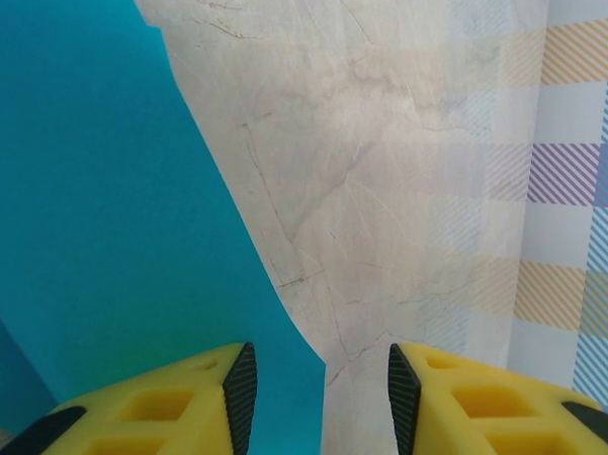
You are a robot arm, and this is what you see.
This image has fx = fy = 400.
how much sideways and how much vertical for the gripper to target the teal-blue creased paper sheet near 132,268
1. left: 4.1 cm; down: 2.4 cm
2. left: 4.1 cm; up: 2.4 cm
3. right: 4.1 cm; up: 2.4 cm
4. right: 4.1 cm; down: 2.4 cm
2.

